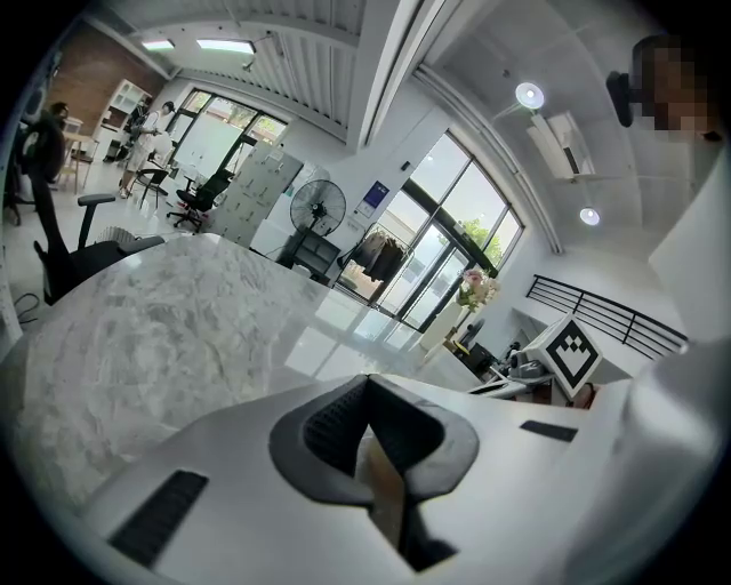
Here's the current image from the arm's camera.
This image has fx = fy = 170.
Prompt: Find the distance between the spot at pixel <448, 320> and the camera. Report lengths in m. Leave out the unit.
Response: 0.626

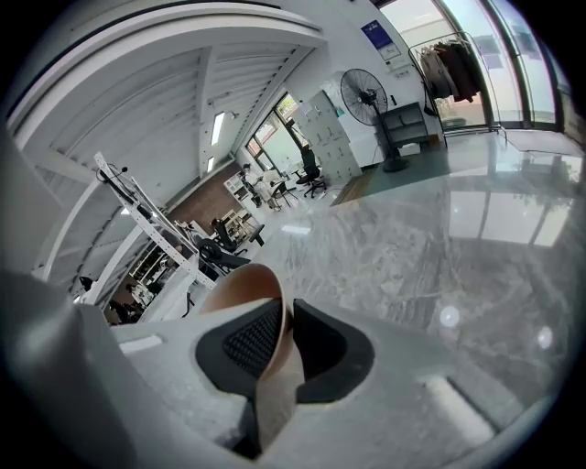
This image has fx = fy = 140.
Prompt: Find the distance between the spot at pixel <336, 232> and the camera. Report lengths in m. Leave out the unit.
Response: 0.267

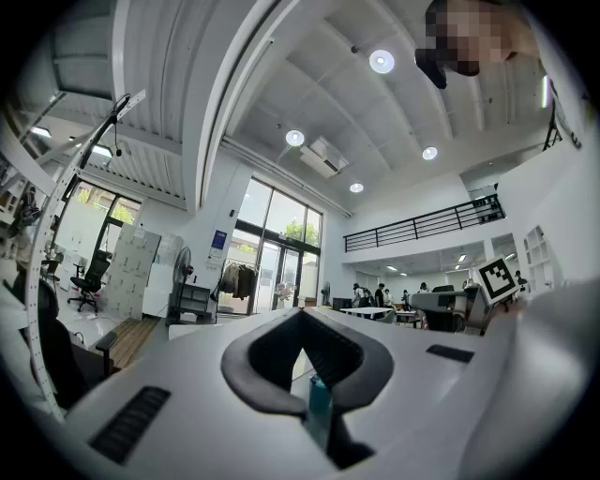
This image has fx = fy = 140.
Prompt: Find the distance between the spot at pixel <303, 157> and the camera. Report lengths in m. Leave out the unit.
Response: 4.375

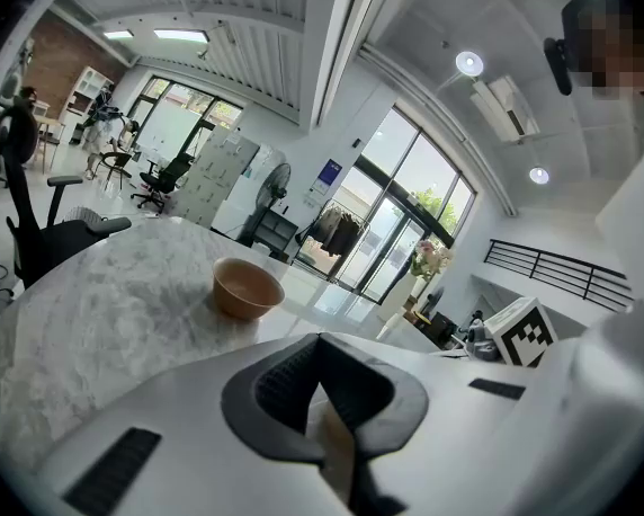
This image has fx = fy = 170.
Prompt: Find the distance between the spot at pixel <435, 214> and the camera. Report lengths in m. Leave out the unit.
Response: 3.851

